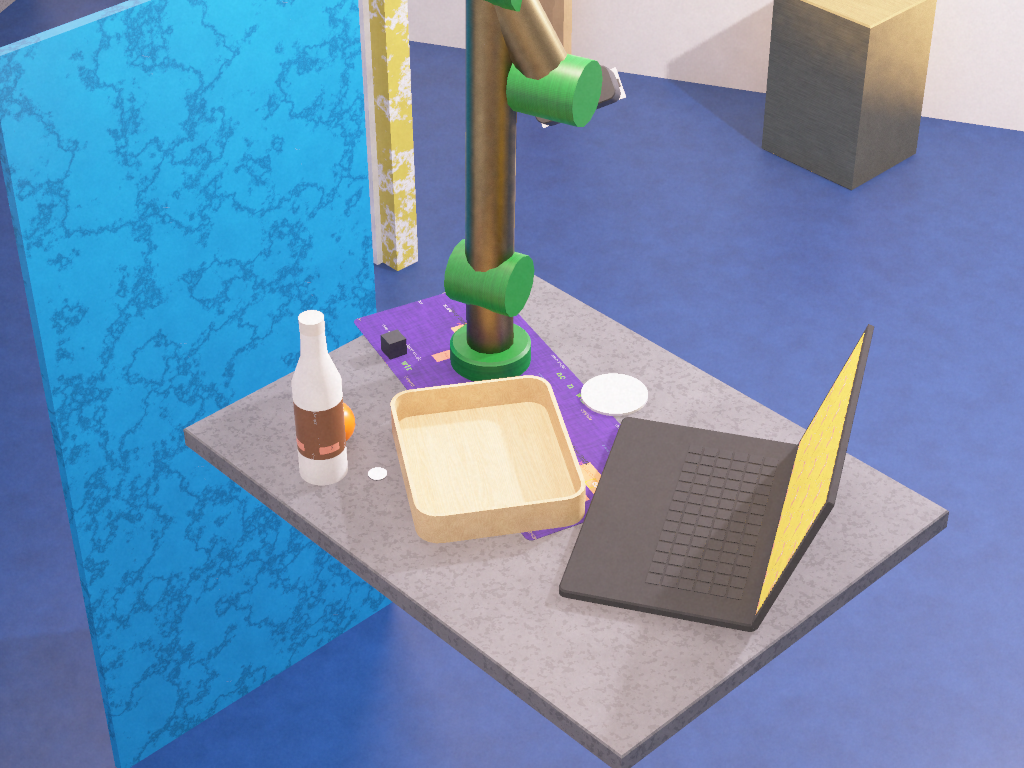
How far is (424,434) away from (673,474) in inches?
12.73

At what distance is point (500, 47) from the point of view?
7.483 ft

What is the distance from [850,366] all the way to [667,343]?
6.196 feet

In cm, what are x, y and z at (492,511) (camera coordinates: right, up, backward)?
(-2.3, -15.0, -226.9)

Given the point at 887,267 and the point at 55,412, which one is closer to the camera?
the point at 55,412

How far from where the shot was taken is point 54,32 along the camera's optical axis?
8.082ft

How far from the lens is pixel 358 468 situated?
2.397 m

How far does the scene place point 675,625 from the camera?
217.0cm

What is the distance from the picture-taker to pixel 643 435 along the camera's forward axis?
2.427 m

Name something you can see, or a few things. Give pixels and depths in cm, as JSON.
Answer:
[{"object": "bottle", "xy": [318, 406], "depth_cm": 229.8}, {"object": "cube", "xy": [393, 344], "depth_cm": 256.9}]

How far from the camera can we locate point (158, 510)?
9.751 feet

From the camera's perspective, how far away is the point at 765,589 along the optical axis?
216.1 centimetres

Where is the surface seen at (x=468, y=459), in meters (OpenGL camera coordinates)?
(-0.054, -0.094, -2.404)

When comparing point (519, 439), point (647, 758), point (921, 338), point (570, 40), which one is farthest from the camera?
point (570, 40)

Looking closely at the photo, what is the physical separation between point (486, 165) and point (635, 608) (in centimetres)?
58.1

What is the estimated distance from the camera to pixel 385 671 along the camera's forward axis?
11.051 ft

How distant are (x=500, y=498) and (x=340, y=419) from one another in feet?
0.711

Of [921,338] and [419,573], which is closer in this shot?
[419,573]
